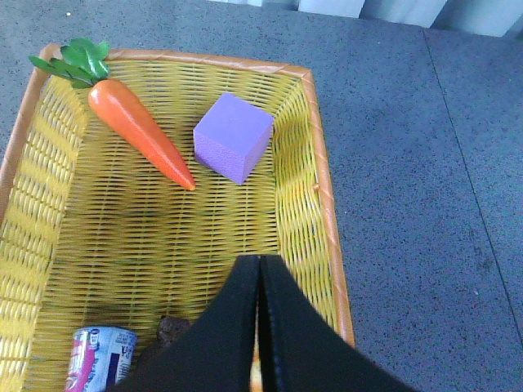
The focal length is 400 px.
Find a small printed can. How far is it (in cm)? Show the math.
Pixel: (102, 350)
Endpoints: (71, 356), (129, 366)
Span in pixels = √((129 − 71)² + (366 − 356)²) = 59 px
Actual span ≈ 4.3 cm
Depth = focal length × actual span / span in pixels = 400 × 4.3 / 59 = 29.2 cm
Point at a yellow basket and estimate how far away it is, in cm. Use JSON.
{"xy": [108, 244], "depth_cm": 38.5}
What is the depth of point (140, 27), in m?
0.537
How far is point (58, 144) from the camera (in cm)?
39.6
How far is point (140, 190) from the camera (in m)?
0.416
